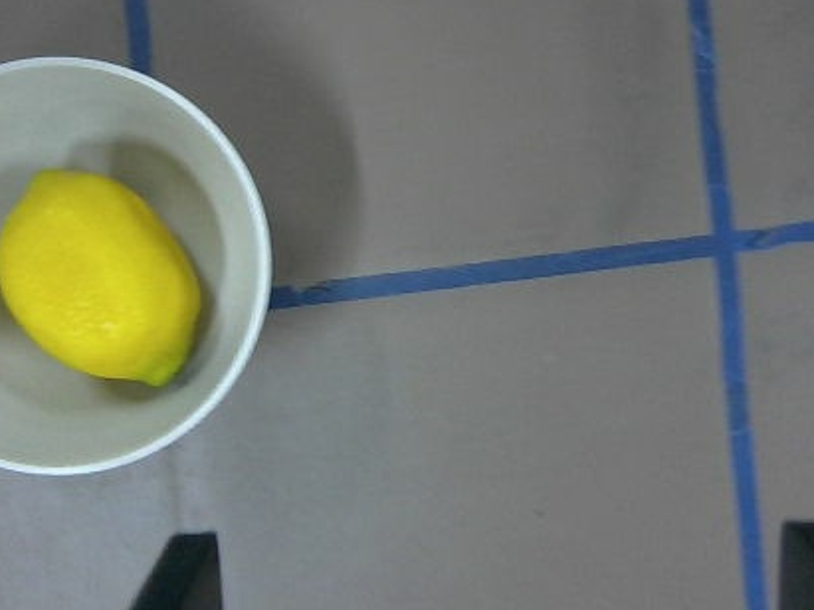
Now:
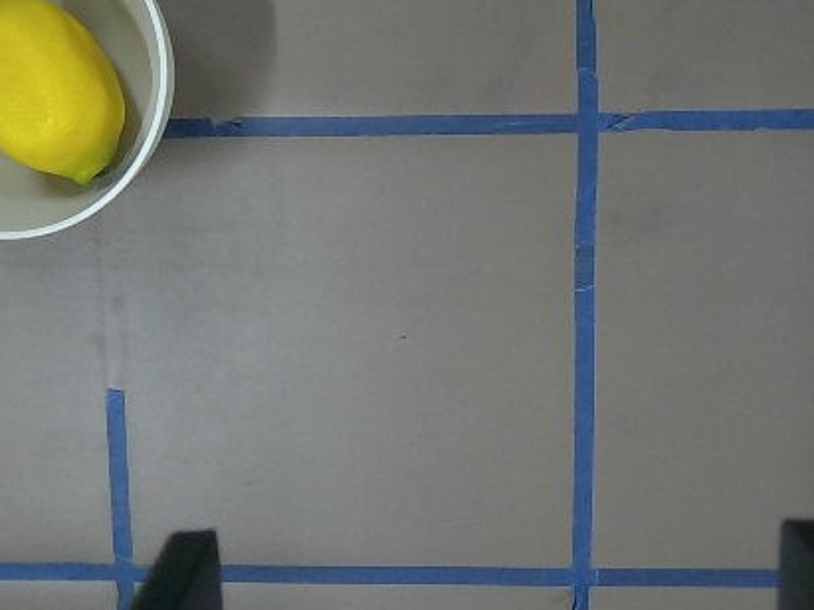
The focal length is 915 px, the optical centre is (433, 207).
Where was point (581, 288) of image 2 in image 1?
[737, 432]
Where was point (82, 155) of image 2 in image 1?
[160, 353]
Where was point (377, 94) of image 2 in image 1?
[483, 236]
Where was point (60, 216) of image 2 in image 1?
[146, 434]
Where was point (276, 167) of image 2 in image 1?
[374, 333]
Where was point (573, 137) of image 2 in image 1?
[709, 261]
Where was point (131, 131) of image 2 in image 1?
[207, 313]
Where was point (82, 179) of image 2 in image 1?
[158, 380]
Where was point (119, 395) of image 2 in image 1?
out of view
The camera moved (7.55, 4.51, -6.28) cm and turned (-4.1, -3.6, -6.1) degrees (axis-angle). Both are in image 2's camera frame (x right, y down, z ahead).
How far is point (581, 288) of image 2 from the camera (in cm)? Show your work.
Match in image 1: (737, 432)
Lens distortion: small
With the camera's turn undone = (737, 432) rotated by (4.1, 3.6, 6.1) degrees = (774, 402)
Parallax in x = 774 - 581 = 193 px
Pixels from centre = 774 - 433 = 341 px
Depth = (focal length * move right - pixels from centre * move ahead) / parallax = (915 * 7.55 - 341 * (-6.28)) / 193 = (6908.25 - (-2141.48)) / 193 = 9049.73 / 193 = 46.9 cm
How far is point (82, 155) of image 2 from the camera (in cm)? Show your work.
Match in image 1: (160, 353)
Lens distortion: small
With the camera's turn undone = (160, 353) rotated by (4.1, 3.6, 6.1) degrees = (213, 259)
Parallax in x = 213 - 82 = 131 px
Pixels from centre = 213 - 433 = -220 px
Depth = (focal length * move right - pixels from centre * move ahead) / parallax = (915 * 7.55 - (-220) * (-6.28)) / 131 = (6908.25 - 1381.6) / 131 = 5526.65 / 131 = 42.2 cm
